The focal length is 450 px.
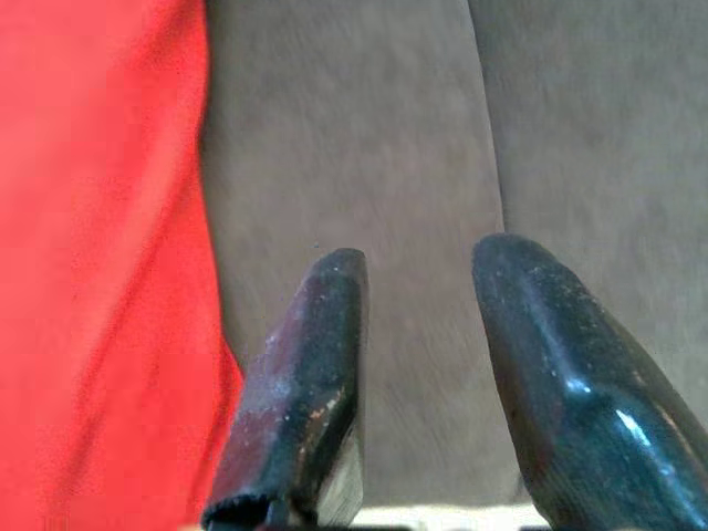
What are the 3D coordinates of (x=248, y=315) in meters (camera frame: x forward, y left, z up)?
(0.237, 0.056, -0.031)

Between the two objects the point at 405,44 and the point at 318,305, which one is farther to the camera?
the point at 405,44

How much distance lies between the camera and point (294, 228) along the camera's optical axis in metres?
0.247

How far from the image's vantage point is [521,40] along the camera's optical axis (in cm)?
30.9

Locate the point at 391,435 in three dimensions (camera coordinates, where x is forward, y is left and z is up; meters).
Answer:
(0.243, -0.020, -0.097)

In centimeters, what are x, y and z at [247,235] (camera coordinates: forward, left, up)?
(24.5, 5.8, 1.2)

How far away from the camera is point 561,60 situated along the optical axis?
11.75 inches

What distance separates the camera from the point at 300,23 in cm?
29.6

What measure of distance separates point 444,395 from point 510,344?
7.50 inches

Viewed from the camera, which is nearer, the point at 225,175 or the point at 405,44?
the point at 225,175

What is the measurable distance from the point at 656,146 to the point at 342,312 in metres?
0.285

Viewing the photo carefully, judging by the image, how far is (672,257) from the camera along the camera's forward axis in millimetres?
255

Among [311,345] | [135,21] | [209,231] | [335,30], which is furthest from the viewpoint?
[335,30]

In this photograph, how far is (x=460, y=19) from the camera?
12.56 inches

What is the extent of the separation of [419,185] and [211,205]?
120 millimetres

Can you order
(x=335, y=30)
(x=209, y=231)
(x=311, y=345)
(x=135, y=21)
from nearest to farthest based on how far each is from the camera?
(x=311, y=345), (x=135, y=21), (x=209, y=231), (x=335, y=30)

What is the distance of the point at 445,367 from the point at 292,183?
13.4cm

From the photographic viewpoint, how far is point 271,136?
26.3cm

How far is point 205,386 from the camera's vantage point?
7.97 inches

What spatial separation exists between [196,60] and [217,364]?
0.511 ft

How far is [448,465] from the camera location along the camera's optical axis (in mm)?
253

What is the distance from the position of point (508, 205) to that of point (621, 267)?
7.3cm

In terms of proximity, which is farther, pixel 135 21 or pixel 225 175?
pixel 225 175
